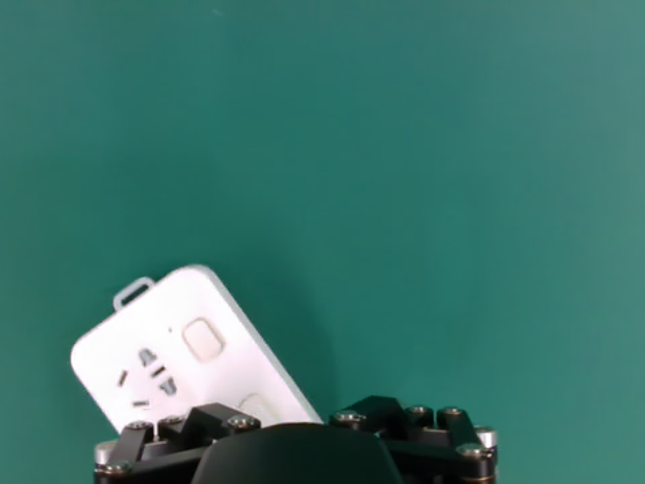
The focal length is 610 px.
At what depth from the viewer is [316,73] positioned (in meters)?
0.298

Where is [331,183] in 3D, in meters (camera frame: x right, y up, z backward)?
(0.004, 0.029, -0.299)

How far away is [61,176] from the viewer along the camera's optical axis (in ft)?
0.965

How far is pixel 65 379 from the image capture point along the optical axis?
294mm

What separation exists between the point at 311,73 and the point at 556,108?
12.1cm

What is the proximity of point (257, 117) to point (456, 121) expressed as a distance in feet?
0.319

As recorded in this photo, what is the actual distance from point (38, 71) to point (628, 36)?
0.945 feet

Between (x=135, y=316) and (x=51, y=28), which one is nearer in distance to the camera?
(x=135, y=316)

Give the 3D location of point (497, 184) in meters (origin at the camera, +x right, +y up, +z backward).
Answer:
(0.086, 0.028, -0.301)

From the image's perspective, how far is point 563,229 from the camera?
30.2 centimetres

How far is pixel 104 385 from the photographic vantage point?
0.882 feet

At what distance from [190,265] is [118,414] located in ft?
0.243

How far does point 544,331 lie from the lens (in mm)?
302

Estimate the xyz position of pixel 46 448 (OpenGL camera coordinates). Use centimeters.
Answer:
(-13.6, -10.1, -29.3)

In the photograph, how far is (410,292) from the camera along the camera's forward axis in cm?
30.0

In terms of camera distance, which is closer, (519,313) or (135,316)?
(135,316)

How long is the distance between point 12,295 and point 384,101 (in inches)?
8.09

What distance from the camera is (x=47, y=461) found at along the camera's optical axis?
11.54 inches

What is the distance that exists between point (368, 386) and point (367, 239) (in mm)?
72

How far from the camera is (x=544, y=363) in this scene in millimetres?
302

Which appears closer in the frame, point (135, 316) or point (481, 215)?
point (135, 316)
